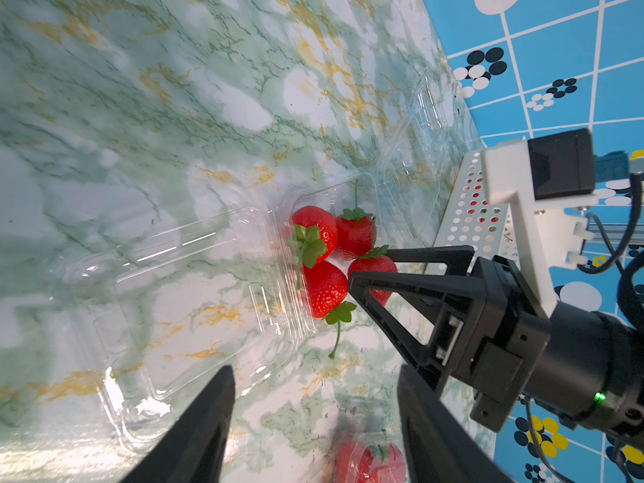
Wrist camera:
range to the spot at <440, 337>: 163 millimeters.
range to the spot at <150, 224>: 142 millimeters.
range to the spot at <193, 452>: 67 millimeters.
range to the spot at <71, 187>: 119 millimeters.
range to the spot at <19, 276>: 109 millimeters.
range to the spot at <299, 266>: 203 millimeters.
